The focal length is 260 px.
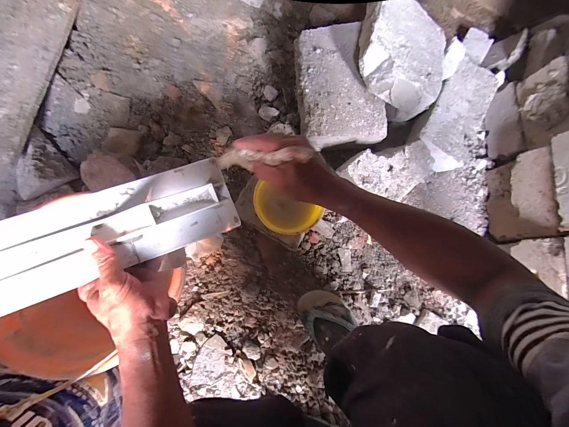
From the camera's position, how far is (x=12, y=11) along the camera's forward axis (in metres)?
0.618

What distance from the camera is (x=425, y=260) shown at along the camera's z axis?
0.323 meters

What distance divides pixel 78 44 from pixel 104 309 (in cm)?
73.1

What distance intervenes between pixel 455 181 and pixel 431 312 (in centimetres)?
34.3

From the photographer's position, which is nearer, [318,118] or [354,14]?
[318,118]

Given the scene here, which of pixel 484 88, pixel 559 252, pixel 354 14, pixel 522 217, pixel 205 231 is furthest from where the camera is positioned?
pixel 354 14

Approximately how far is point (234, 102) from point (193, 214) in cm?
42.0

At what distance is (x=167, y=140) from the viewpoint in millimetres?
652

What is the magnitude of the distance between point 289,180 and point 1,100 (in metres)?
0.711

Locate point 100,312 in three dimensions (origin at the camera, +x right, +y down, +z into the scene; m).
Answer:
(-0.202, 0.109, 0.282)

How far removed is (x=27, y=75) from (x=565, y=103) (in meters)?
1.151

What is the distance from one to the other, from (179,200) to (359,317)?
1.674 ft

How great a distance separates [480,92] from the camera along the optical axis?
64.4 cm

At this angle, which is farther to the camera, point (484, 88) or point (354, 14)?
point (354, 14)

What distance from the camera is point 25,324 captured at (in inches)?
15.58

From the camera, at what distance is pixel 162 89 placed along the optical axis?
26.24 inches

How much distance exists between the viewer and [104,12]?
0.668 m

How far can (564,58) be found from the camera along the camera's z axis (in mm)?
523

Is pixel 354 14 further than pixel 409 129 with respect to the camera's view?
Yes

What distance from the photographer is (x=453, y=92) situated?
0.630 metres

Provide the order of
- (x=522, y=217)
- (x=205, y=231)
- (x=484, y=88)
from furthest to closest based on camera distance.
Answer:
(x=484, y=88), (x=522, y=217), (x=205, y=231)

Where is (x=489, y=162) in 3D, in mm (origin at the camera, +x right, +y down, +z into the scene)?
(545, -136, 677)

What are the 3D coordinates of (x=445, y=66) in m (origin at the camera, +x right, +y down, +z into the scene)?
(0.366, -0.335, 0.581)
